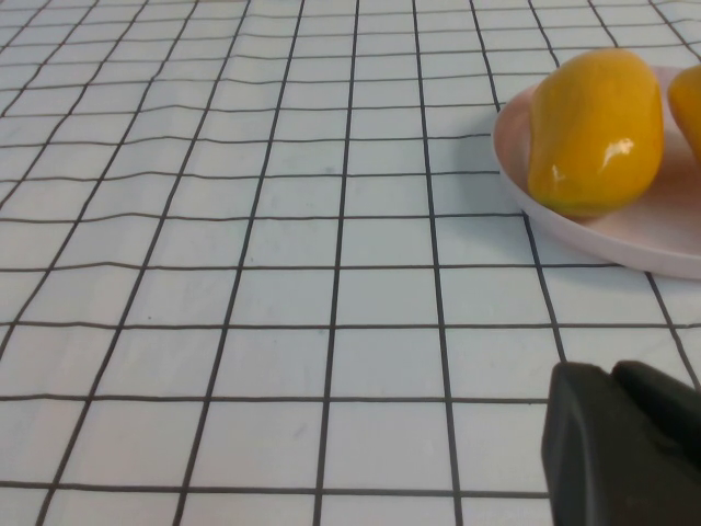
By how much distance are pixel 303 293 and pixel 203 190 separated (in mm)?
111

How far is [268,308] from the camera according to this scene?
1.023 feet

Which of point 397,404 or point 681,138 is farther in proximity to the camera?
point 681,138

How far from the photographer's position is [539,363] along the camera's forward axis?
10.92 inches

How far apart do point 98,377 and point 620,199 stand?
0.248m

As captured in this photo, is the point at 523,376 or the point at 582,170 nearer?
the point at 523,376

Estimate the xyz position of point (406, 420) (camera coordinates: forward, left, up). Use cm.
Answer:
(26.0, -2.4, -5.8)

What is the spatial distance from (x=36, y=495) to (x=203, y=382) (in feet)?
0.240

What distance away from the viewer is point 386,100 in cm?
45.4

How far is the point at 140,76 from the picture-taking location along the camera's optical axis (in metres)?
0.503

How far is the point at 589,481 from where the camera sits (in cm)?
7.1

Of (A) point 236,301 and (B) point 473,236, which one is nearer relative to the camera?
(A) point 236,301

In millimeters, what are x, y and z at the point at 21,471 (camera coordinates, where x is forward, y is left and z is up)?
(255, 124, -77)

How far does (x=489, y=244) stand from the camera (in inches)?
13.20

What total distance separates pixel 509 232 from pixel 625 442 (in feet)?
0.880

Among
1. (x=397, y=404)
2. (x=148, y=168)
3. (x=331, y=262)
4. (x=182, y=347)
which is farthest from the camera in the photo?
(x=148, y=168)

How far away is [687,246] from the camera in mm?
320

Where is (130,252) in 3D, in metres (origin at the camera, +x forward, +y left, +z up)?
(0.349, 0.113, 0.010)

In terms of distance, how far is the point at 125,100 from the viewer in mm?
477

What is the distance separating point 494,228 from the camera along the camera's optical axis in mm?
345

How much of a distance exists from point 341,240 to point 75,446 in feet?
0.520

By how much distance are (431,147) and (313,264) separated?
12.5cm

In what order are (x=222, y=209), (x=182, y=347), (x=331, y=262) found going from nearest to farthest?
(x=182, y=347), (x=331, y=262), (x=222, y=209)
